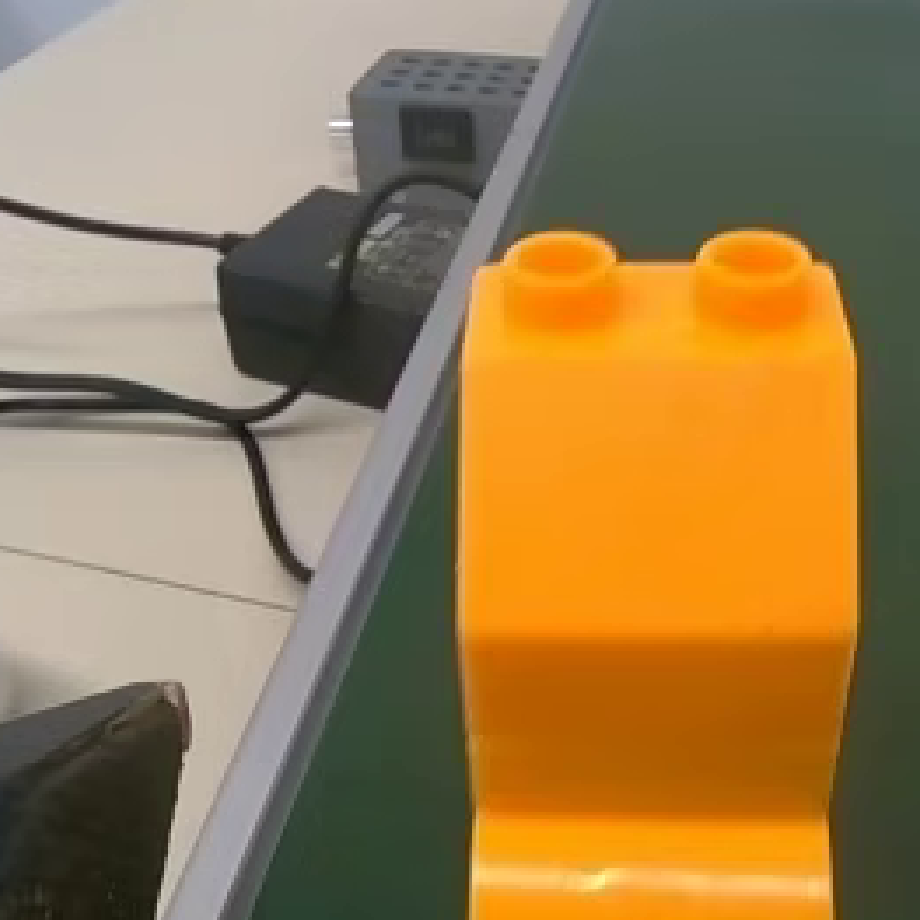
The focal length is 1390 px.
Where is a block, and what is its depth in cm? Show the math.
Pixel: (662, 411)
Edges: (463, 664), (851, 664)
Size in the image = 851 − 463 = 388 px
Actual size ≈ 2.9 cm
Distance from the camera = focal length × actual size / size in the image = 1390 × 2.9 / 388 = 10.4 cm
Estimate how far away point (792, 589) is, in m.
0.102
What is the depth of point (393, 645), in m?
0.175
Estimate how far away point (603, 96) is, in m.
0.316
